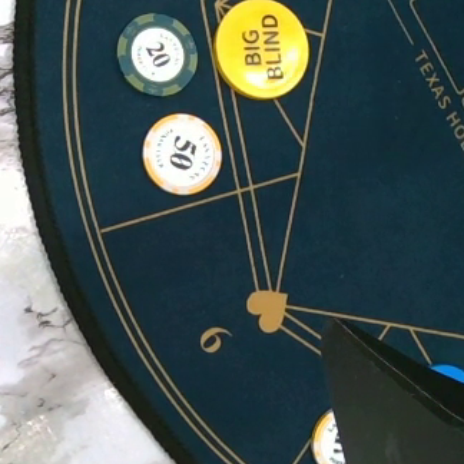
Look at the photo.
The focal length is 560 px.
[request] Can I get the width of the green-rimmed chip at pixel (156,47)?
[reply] Approximately 4 cm.
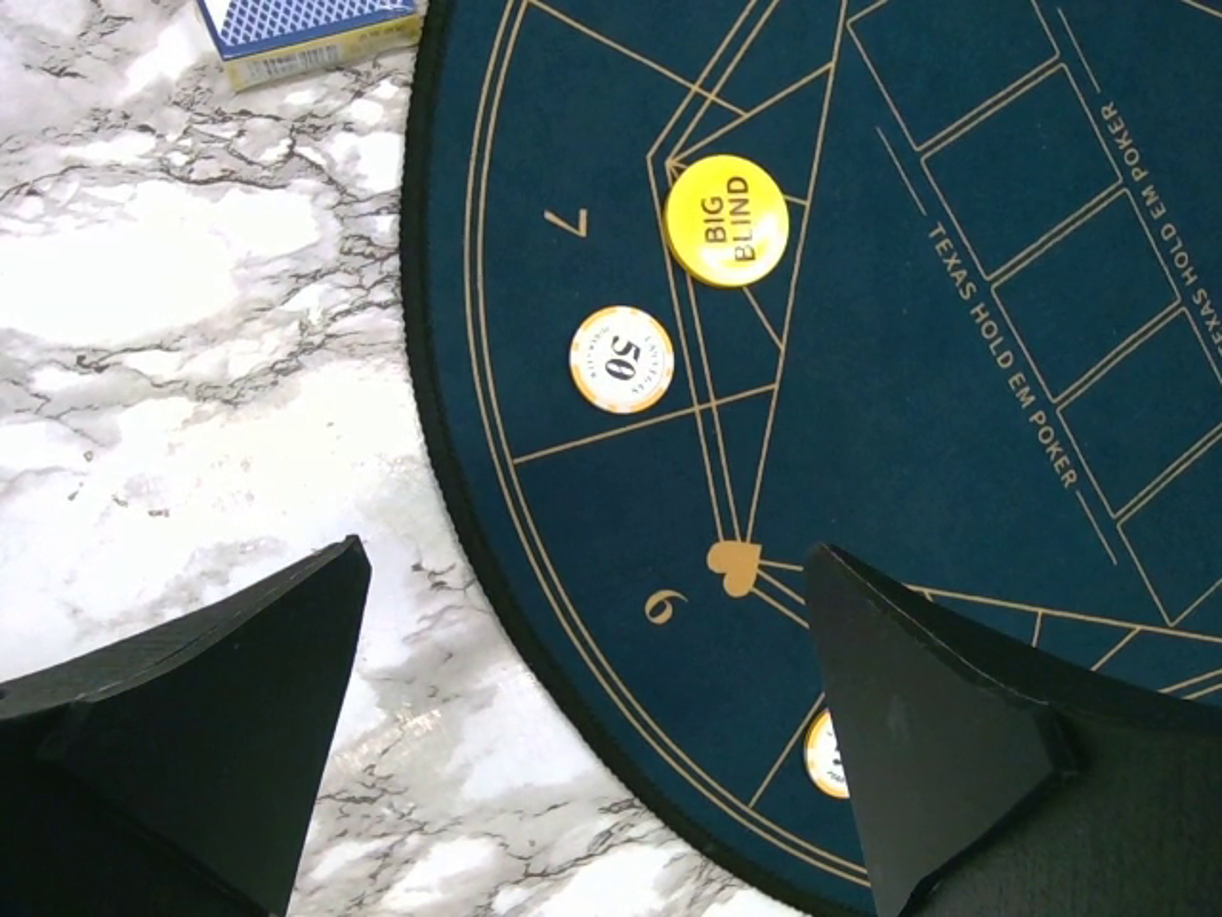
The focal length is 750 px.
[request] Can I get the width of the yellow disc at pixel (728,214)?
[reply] Approximately 5 cm.
